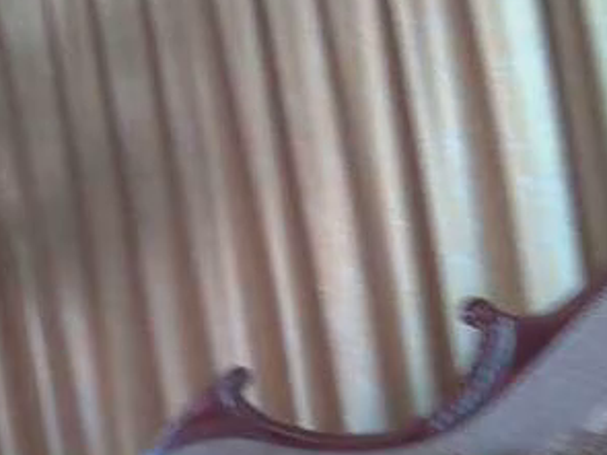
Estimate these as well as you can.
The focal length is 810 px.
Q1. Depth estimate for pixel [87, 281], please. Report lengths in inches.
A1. approx. 100.6 inches

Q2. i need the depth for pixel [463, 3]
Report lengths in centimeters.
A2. approx. 230.4 centimeters

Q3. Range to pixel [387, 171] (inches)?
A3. approx. 91.8 inches

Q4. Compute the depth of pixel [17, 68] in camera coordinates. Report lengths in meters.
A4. approx. 2.618 meters

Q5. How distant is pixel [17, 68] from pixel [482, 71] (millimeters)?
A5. approx. 1447 millimeters

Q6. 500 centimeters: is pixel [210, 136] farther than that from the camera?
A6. nope

